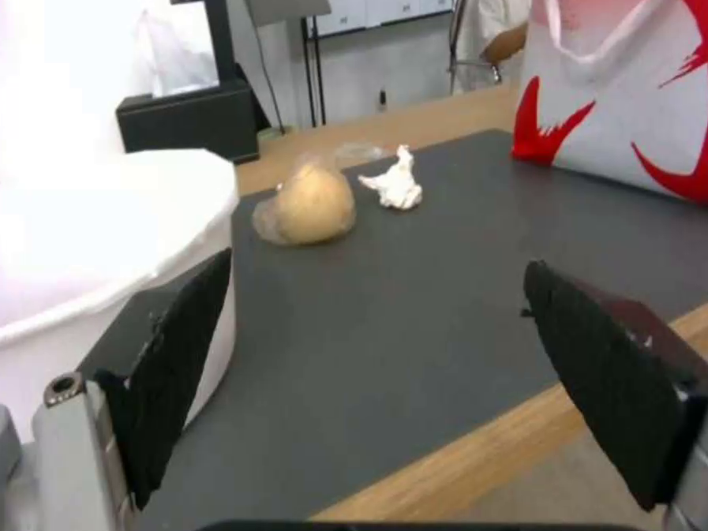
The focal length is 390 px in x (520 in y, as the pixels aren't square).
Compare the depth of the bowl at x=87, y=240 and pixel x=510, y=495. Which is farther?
bowl at x=87, y=240
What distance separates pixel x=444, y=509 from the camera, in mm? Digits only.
198
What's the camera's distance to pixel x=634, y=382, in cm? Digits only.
8.1
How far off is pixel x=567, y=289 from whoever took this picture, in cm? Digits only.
10.4
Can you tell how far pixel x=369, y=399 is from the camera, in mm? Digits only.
235
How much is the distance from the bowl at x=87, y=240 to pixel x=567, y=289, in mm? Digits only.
339
